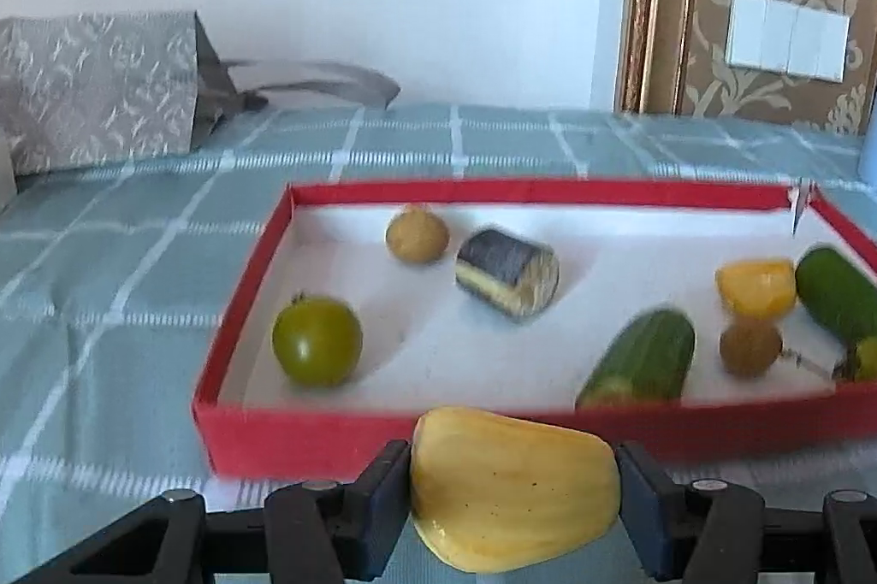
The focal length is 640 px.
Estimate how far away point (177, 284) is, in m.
0.303
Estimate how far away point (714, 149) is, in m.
0.566
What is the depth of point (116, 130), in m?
0.428
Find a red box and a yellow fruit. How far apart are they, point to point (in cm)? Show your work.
Red box: at (262, 443), depth ≈ 18.7 cm
Yellow fruit: at (504, 493), depth ≈ 13.2 cm
Gap in the image plane ≈ 7.7 cm
Depth gap = 18.7 - 13.2 = 5.5 cm
Distance = √(gap in the image plane² + depth gap²) = √(7.7² + 5.5²) = 9.5 cm
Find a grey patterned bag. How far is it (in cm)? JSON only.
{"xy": [91, 88], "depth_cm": 41.7}
